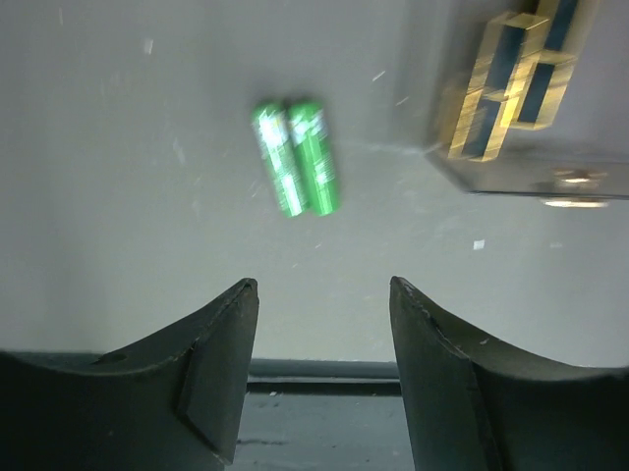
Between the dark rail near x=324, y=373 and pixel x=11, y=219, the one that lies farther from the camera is the dark rail near x=324, y=373.
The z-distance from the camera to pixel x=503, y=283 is 0.303 metres.
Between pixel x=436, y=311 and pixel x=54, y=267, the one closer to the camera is pixel x=436, y=311.
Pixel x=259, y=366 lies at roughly 0.325 metres from the camera.
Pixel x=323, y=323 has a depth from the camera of 0.308 metres.
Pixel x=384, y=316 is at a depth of 0.309 metres.
